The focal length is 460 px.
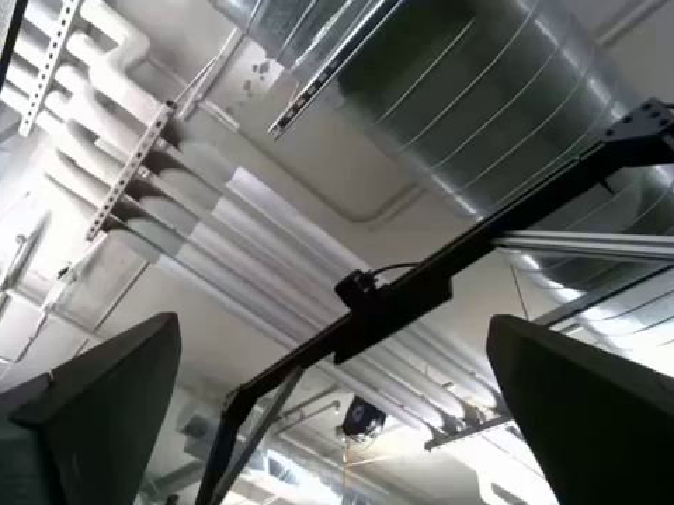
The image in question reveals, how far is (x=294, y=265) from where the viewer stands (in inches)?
67.60

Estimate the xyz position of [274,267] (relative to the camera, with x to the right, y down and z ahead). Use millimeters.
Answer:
(-244, 57, 1741)

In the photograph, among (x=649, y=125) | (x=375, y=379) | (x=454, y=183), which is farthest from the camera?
(x=375, y=379)

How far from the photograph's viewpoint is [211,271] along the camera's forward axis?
67.51 inches

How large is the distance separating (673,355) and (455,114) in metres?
0.66

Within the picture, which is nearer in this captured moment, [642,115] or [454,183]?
[642,115]

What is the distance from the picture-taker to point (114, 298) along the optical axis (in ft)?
7.36

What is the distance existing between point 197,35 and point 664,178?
1.09 meters

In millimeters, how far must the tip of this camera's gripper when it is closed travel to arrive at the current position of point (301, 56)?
795

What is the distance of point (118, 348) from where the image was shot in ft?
0.26

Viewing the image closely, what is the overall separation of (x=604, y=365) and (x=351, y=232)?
1497mm

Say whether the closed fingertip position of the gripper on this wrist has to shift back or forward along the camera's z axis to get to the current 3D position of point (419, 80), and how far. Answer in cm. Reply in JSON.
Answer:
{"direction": "forward", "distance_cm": 65.8}

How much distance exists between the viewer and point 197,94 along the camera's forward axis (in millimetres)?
1267

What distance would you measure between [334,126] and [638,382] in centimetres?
131.3

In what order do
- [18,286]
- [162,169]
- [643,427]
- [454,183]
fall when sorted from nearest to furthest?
[643,427] → [454,183] → [162,169] → [18,286]

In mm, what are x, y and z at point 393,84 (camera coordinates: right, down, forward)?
(94, -283, 779)

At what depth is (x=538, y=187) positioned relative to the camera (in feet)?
1.92

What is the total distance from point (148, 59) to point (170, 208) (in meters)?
0.54

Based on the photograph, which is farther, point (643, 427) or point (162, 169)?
point (162, 169)

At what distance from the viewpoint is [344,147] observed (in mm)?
1372

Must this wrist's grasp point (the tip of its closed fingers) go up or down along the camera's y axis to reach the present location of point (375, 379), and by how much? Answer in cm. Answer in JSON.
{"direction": "down", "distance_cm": 44.7}

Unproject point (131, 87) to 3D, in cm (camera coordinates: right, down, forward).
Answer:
(-59.0, -47.3, 125.7)

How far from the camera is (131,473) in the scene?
0.08 m

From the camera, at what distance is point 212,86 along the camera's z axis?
1.26 metres

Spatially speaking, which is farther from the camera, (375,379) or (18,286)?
(18,286)

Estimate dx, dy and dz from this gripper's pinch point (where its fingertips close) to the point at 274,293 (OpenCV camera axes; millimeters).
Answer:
(-252, 144, 1682)

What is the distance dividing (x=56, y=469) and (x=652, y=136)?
1.939 feet
